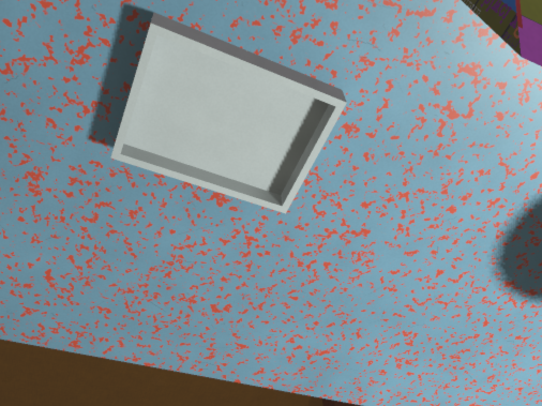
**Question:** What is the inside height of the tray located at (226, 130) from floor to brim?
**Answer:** 0.008 m

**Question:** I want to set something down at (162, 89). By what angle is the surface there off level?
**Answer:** 0 degrees

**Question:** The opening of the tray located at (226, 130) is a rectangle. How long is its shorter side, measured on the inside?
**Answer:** 0.048 m

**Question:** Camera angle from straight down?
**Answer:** 36 degrees

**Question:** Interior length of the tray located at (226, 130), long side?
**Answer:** 0.067 m

